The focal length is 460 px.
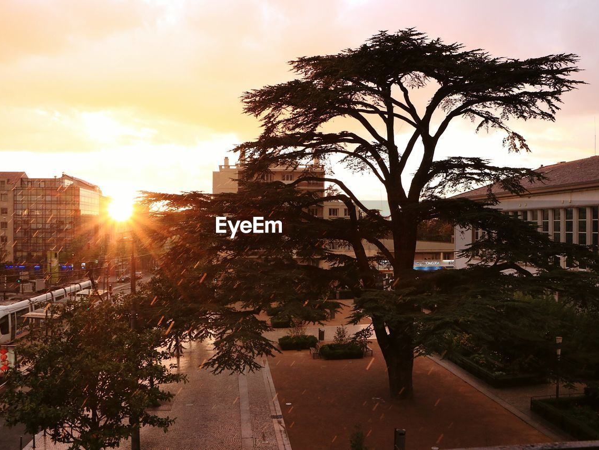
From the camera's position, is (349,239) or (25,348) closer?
(25,348)

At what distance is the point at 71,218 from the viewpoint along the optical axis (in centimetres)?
7617

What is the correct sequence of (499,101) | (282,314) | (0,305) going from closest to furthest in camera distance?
1. (282,314)
2. (499,101)
3. (0,305)

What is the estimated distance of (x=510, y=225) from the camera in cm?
1558

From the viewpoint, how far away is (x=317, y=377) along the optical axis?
22763mm

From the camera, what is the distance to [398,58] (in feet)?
53.9

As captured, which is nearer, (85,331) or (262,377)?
(85,331)

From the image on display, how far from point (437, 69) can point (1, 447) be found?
19850 mm

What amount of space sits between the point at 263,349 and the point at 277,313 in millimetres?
1167

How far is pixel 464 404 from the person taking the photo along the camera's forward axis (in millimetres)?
18684

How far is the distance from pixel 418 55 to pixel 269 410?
14589mm

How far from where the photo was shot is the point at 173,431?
647 inches

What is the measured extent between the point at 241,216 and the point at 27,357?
7.77m

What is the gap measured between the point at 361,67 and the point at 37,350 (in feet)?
43.0

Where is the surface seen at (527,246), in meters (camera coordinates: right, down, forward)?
(7.34, 0.69, 14.86)

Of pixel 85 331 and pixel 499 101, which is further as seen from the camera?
pixel 499 101

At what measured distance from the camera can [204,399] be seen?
20.1 meters

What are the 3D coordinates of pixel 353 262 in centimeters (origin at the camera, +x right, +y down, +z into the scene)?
(221, 152, 1882)

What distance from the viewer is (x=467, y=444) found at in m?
15.0

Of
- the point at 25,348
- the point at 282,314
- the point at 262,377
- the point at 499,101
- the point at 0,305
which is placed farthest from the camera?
the point at 0,305

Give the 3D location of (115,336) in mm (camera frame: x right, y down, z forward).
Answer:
(-5102, 3091, 12812)

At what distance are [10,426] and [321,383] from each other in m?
13.5

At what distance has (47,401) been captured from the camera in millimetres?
11167
